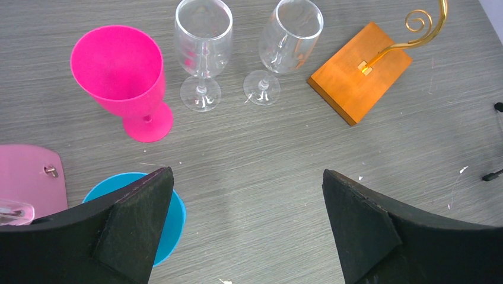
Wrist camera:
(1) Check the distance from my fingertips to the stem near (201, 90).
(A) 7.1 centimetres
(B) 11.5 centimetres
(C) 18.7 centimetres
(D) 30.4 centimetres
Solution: D
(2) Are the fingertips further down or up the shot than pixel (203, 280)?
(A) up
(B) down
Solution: A
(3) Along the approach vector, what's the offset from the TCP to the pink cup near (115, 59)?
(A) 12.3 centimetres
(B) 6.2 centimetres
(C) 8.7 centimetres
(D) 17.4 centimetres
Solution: D
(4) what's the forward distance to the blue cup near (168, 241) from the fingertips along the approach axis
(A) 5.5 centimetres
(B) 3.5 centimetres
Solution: B
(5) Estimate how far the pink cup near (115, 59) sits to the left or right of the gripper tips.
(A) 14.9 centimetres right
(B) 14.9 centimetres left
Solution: B
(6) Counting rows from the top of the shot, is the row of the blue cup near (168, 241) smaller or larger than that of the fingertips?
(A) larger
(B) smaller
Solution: A
